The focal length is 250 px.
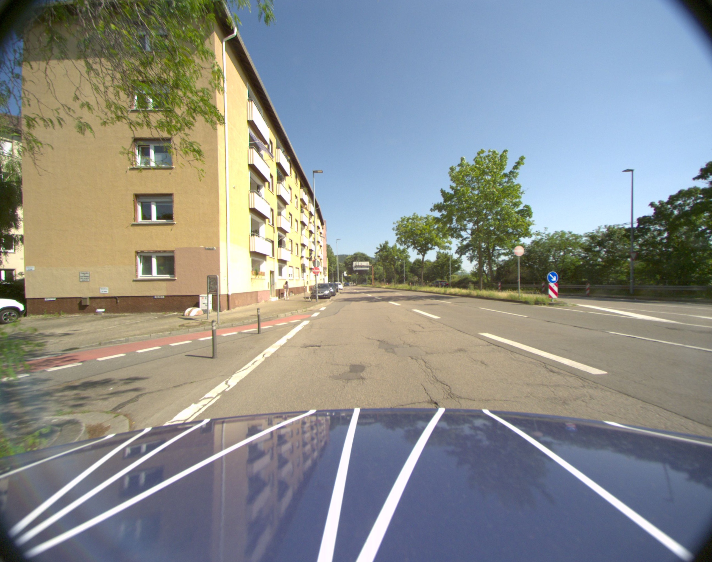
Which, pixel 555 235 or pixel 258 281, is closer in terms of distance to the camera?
pixel 258 281

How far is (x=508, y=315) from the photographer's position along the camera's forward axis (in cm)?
1052

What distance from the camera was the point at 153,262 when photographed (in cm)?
1245

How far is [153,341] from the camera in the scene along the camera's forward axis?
25.4 ft

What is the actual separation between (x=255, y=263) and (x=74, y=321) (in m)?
9.70

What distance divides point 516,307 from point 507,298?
9.29 ft

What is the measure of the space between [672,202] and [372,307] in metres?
24.9

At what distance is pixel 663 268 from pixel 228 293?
31642 millimetres

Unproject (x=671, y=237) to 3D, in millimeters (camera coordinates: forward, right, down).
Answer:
(18998, 23863, -3504)

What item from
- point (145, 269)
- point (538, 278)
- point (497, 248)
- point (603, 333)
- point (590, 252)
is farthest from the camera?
point (497, 248)

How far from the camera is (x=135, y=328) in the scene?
31.0 feet

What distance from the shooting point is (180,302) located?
1237cm

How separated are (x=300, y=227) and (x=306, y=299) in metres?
11.6

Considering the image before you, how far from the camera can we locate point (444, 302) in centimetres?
1666

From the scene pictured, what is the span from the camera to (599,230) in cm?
2478

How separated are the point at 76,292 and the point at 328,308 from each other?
12542mm

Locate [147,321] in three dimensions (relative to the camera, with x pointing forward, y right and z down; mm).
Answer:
(10946, -9212, 1632)

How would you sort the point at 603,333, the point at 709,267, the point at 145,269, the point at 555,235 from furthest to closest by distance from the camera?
1. the point at 555,235
2. the point at 709,267
3. the point at 145,269
4. the point at 603,333

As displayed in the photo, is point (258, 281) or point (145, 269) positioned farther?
point (258, 281)

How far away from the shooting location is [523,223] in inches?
642

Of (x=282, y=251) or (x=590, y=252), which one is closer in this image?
(x=282, y=251)

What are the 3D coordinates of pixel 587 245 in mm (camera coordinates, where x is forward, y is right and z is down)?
(24974, 23019, -3807)

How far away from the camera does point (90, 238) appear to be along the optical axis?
484 inches
